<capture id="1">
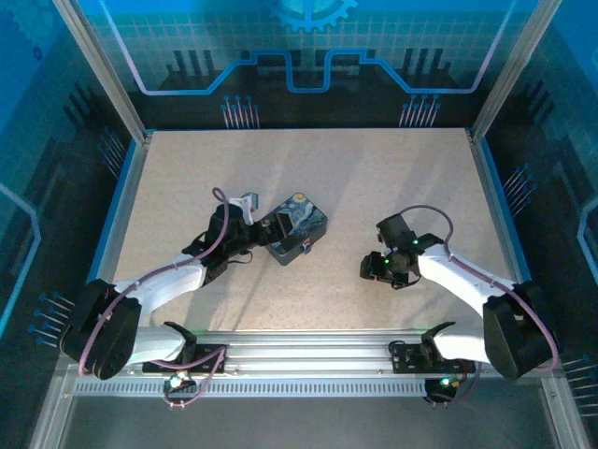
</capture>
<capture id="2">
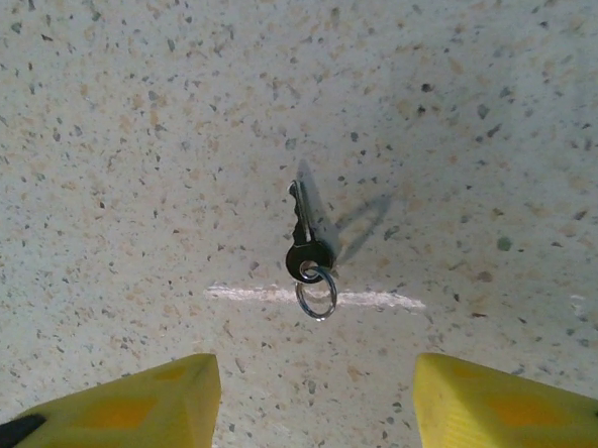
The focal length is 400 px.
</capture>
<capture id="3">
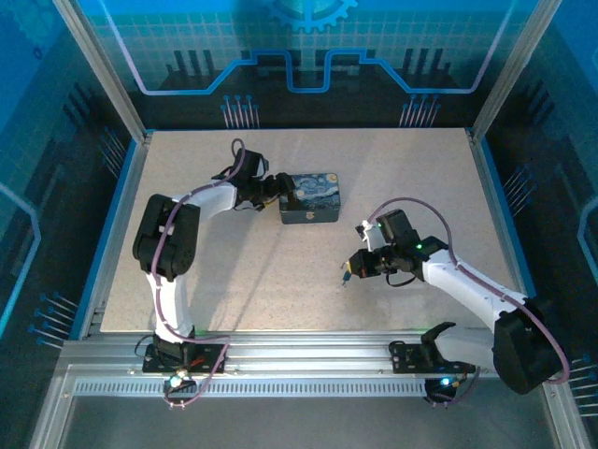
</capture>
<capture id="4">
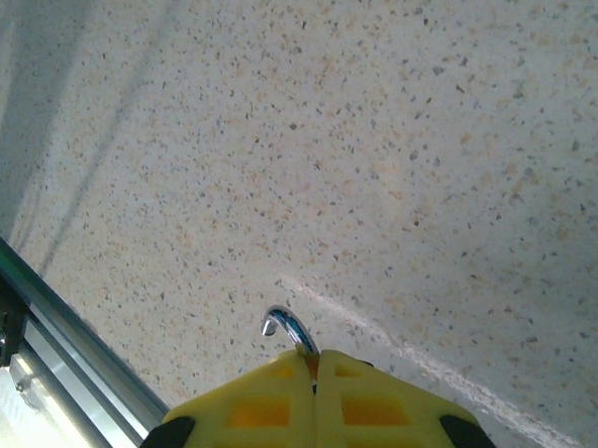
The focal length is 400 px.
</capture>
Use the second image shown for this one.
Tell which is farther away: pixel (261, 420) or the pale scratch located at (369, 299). Pixel (261, 420)
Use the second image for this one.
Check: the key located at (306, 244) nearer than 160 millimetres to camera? Yep
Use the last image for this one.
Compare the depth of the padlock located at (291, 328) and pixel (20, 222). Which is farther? Pixel (20, 222)
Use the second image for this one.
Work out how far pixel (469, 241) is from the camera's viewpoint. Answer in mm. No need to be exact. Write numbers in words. One hundred two millimetres
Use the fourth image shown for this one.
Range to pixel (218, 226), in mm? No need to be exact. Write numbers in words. Two hundred twenty-three millimetres
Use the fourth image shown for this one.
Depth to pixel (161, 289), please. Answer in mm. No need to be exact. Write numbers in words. Two hundred fifty-two millimetres
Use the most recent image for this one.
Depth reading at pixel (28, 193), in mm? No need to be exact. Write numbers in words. Three hundred fifty-one millimetres
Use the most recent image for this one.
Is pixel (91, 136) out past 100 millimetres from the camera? Yep
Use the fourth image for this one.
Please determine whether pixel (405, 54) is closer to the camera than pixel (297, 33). Yep
